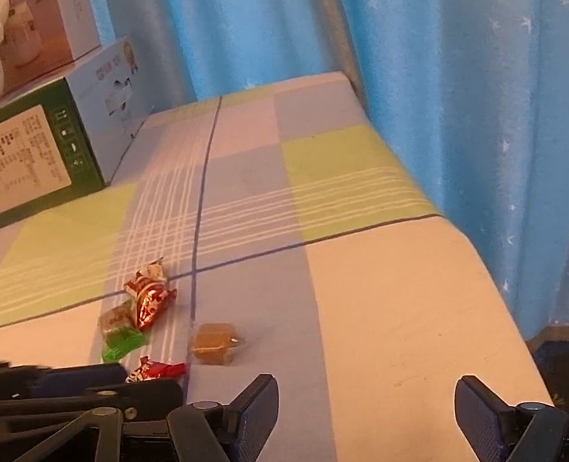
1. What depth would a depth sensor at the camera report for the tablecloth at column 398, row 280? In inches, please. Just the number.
10.0
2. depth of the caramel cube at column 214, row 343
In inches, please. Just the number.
9.3
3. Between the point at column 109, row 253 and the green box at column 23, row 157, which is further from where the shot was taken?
green box at column 23, row 157
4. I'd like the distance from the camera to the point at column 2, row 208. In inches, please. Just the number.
17.8
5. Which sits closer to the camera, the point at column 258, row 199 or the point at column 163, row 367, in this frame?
point at column 163, row 367
